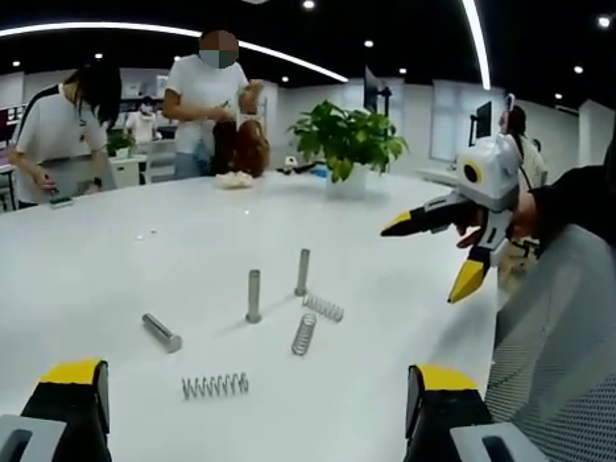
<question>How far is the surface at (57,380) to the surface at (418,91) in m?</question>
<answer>The real-world distance between the surface at (57,380) and the surface at (418,91) is approximately 6.351 meters.</answer>
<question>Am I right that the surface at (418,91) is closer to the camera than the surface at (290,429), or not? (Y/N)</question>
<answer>N</answer>
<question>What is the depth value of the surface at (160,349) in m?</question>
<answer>From the lens, the surface at (160,349) is about 0.217 meters away.</answer>
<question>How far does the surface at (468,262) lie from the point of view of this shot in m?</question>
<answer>From the viewpoint of this photo, the surface at (468,262) is 0.249 meters away.</answer>
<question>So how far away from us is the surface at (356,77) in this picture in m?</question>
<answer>The camera is separated from the surface at (356,77) by 5.657 meters.</answer>
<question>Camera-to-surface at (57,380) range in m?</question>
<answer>The surface at (57,380) has a depth from the camera of 0.050 meters.</answer>
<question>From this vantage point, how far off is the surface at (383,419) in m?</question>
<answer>From where the picture was taken, the surface at (383,419) is about 0.176 meters away.</answer>
